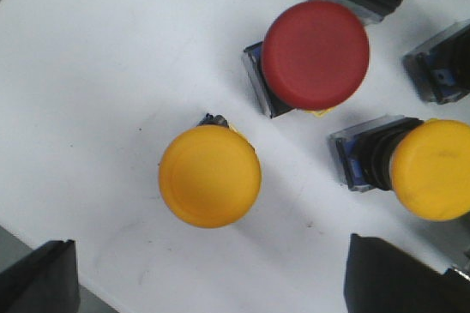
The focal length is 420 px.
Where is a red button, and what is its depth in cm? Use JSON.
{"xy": [315, 57], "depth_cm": 14.8}
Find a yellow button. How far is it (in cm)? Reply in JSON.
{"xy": [209, 166], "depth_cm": 15.2}
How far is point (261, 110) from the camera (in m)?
0.225
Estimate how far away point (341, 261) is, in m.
0.239
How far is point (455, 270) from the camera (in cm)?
18.1
